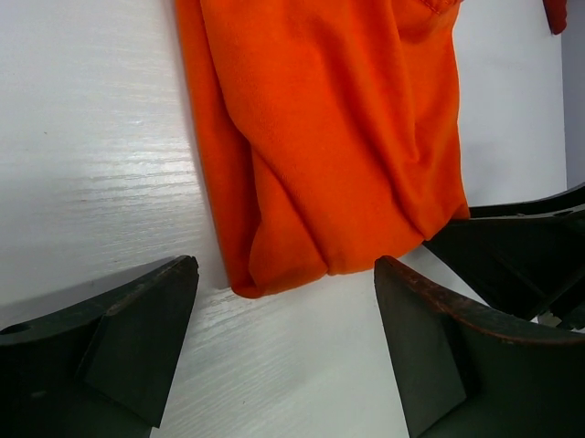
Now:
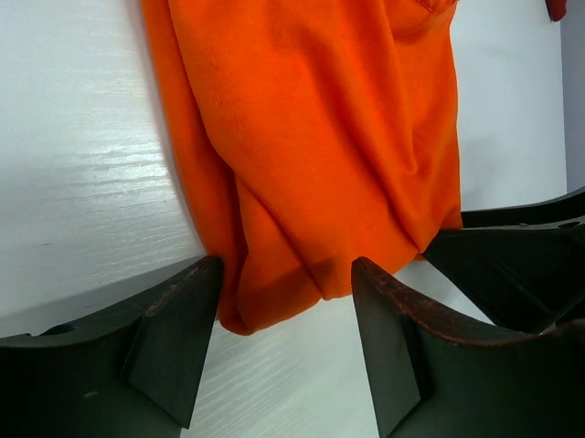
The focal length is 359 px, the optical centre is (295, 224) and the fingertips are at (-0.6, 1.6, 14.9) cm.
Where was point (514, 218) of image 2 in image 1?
[513, 210]
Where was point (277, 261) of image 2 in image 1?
[288, 229]
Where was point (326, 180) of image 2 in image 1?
[334, 159]
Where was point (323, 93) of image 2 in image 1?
[333, 79]
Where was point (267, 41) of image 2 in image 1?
[284, 28]
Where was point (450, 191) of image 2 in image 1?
[451, 180]
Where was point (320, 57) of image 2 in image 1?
[332, 47]
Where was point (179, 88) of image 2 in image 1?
[204, 67]
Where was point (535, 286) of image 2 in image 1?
[529, 270]
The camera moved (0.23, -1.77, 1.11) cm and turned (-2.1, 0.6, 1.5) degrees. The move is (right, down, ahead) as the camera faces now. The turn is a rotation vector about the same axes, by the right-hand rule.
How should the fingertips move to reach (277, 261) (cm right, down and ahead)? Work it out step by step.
Same point in image 1: (288, 229)
Lens distortion: small
Without the rotation = (288, 229) rotated by (2.1, -0.6, -1.5) degrees = (284, 216)
Disparity in y = 216 - 261 = -45 px
Pixels from centre = 216 - 224 = -8 px
Depth = (focal length * move down - pixels from centre * move ahead) / disparity = (359 * (-1.77) - (-8) * 1.11) / (-45) = (-635.43 - (-8.88)) / (-45) = -626.55 / (-45) = 13.9 cm
Right of the camera = (x - centre x) * depth / focal length = (277 - 295) * 13.9 / 359 = -0.7 cm
Down from the camera = (y - centre y) * depth / focal length = (261 - 224) * 13.9 / 359 = 1.4 cm
From the fingertips = (right, down, depth) - fingertips = (-0.7, 1.4, 13.9) - (-0.6, 1.6, 14.9) = (-0.1, -0.2, -1.0) cm
Between the fingers? yes
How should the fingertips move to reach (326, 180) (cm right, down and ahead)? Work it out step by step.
Same point in image 1: (334, 159)
Lens distortion: small
Without the rotation = (334, 159) rotated by (2.1, -0.6, -1.5) degrees = (329, 144)
Disparity in y = 144 - 180 = -36 px
Pixels from centre = 144 - 224 = -80 px
Depth = (focal length * move down - pixels from centre * move ahead) / disparity = (359 * (-1.77) - (-80) * 1.11) / (-36) = (-635.43 - (-88.8)) / (-36) = -546.63 / (-36) = 15.2 cm
Right of the camera = (x - centre x) * depth / focal length = (326 - 295) * 15.2 / 359 = 1.3 cm
Down from the camera = (y - centre y) * depth / focal length = (180 - 224) * 15.2 / 359 = -1.9 cm
From the fingertips = (right, down, depth) - fingertips = (1.3, -1.9, 15.2) - (-0.6, 1.6, 14.9) = (1.9, -3.5, 0.3) cm
Between the fingers? no
